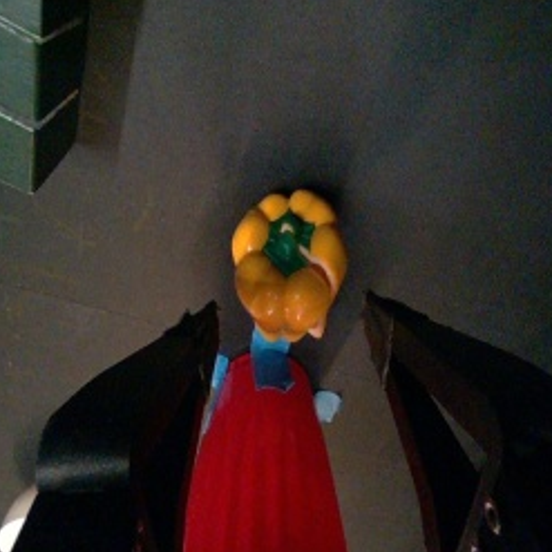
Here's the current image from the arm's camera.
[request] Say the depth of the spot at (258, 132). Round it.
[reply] Depth: 16cm.
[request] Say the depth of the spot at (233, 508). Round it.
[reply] Depth: 16cm.
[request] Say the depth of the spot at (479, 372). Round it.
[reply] Depth: 8cm.
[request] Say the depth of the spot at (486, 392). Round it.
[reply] Depth: 8cm.
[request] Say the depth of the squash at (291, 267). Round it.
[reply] Depth: 15cm.
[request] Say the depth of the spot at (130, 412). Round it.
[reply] Depth: 8cm.
